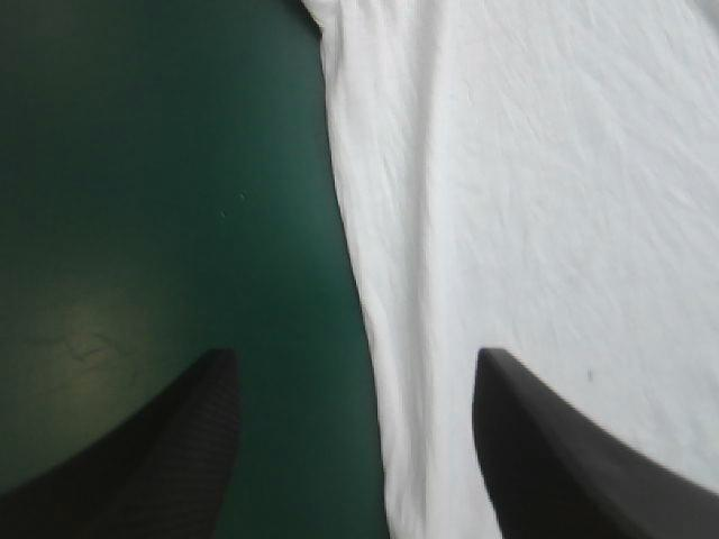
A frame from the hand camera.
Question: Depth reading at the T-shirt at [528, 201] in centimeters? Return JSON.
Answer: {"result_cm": 28.6}

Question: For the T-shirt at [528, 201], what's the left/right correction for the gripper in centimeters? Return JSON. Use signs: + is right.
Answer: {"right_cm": 8.9}

